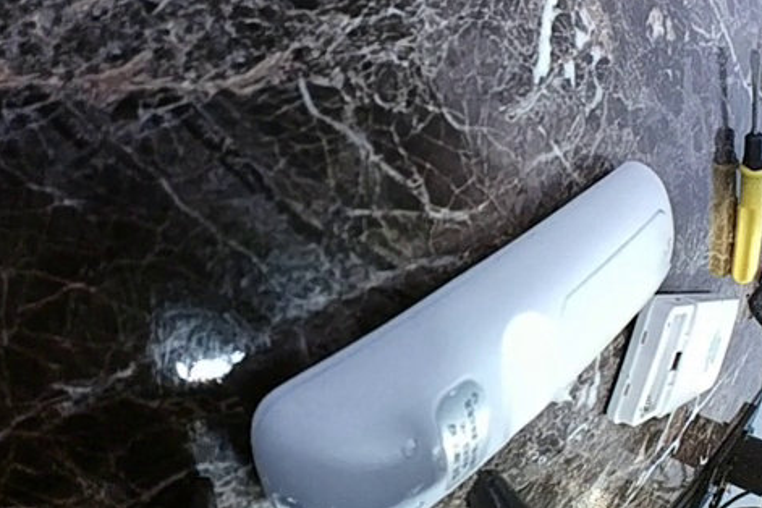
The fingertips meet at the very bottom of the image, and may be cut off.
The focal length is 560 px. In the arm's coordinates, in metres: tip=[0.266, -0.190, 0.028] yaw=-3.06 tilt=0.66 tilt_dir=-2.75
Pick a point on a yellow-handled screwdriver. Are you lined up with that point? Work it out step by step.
Yellow-handled screwdriver: at (754, 159)
Where the gripper would land if lowered vertically: (345, 499)
Gap right in the image ≈ 0.285 m
Gap up in the image ≈ 0.039 m
Image right, in the arm's axes = (cos(yaw), sin(yaw)) = (cos(-3.06), sin(-3.06)) = (-0.997, -0.082)
Image up, in the arm's axes = (-sin(yaw), cos(yaw)) = (0.082, -0.997)
Move = gap right · image right + gap up · image up = 0.285 · (-0.997, -0.082) + 0.039 · (0.082, -0.997) = (-0.281, -0.062) m
New position = tip + move = (0.266, -0.190) + (-0.281, -0.062) = (-0.015, -0.252) m
Distance to move = √((-0.281)² + (-0.062)²) = 0.288 m
Lined up (within 0.02 m)? 0.288 ≥ 0.02, so no
